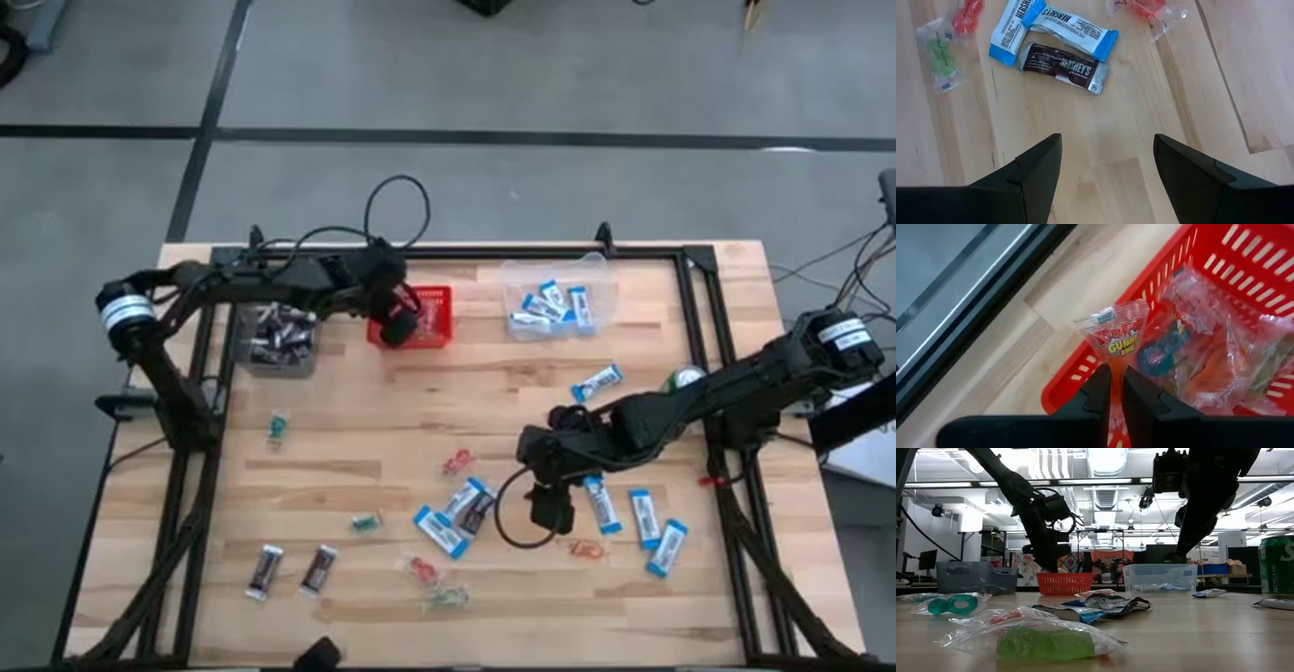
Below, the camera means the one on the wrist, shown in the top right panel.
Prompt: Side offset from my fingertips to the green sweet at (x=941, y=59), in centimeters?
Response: 18 to the left

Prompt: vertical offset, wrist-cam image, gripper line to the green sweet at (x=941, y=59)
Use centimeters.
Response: 3 up

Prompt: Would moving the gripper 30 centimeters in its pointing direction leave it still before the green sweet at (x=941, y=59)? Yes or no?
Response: No.

